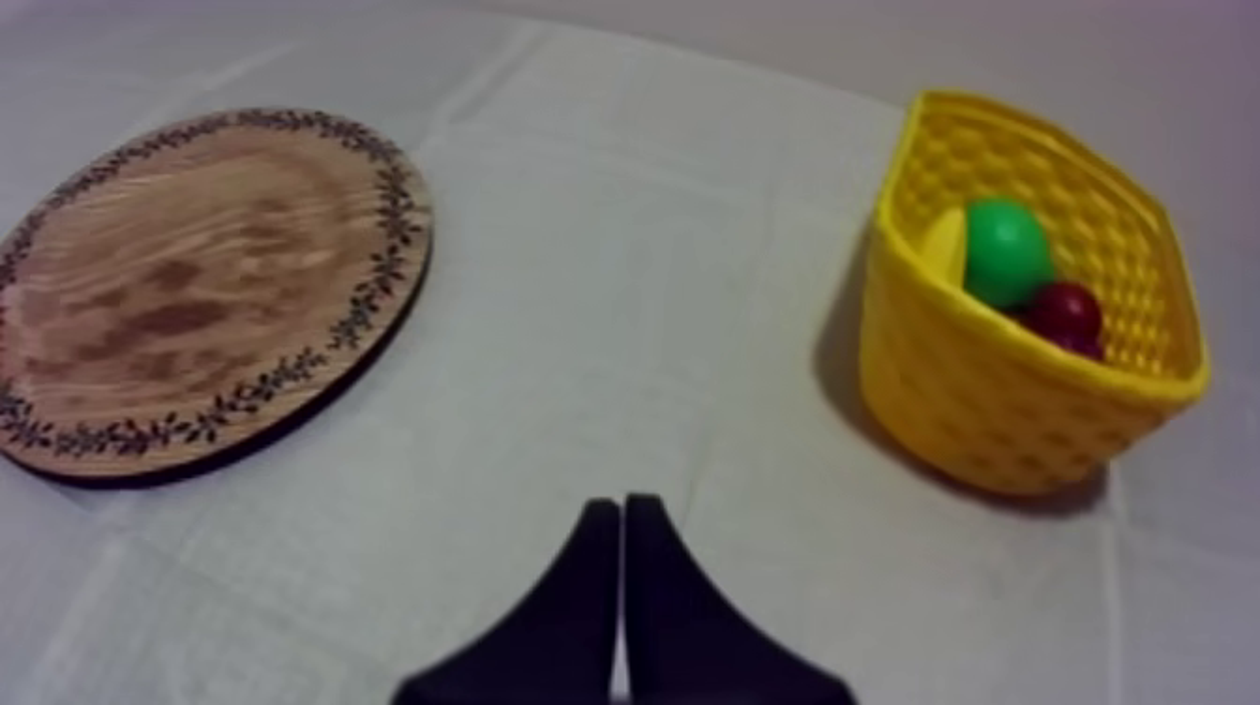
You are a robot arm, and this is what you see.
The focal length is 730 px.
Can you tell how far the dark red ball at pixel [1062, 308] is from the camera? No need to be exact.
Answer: about 370 mm
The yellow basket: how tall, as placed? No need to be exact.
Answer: about 102 mm
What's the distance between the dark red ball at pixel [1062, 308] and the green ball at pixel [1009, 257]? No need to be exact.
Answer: about 44 mm
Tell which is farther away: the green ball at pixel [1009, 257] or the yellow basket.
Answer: the green ball
